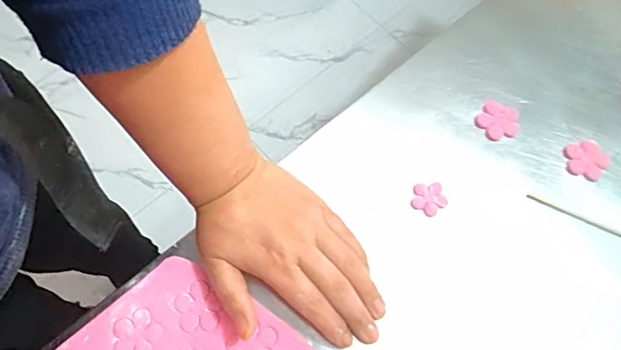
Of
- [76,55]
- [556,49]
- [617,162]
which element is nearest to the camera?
[76,55]

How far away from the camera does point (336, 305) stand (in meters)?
0.319

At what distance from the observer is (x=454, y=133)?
0.405m

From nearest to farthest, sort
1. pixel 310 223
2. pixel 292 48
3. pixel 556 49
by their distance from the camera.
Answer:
pixel 310 223, pixel 556 49, pixel 292 48

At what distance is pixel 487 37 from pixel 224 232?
0.980 ft

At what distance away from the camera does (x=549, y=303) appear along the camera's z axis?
15.57 inches

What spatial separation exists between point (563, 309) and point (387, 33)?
1.165m

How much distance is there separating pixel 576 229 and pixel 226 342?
0.913 ft

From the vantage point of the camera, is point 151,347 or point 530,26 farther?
point 530,26

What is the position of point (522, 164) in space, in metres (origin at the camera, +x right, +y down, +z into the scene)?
(0.171, -0.008, 0.391)

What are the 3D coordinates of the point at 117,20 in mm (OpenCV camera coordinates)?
(-86, -69, 217)

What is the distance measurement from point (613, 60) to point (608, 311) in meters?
0.215

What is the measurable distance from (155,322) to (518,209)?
288 millimetres

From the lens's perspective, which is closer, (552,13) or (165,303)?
(165,303)

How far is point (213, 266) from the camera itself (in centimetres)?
32.3

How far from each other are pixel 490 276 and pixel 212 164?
0.247 metres

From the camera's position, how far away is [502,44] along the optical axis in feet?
1.431

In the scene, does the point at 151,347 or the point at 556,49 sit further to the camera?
the point at 556,49

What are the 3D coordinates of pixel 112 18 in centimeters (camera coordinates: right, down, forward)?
(-8.8, -6.9, 21.5)

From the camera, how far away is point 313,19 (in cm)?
142.2

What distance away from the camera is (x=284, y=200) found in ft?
1.098

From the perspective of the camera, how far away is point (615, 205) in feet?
1.239

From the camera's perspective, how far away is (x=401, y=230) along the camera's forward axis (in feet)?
1.350
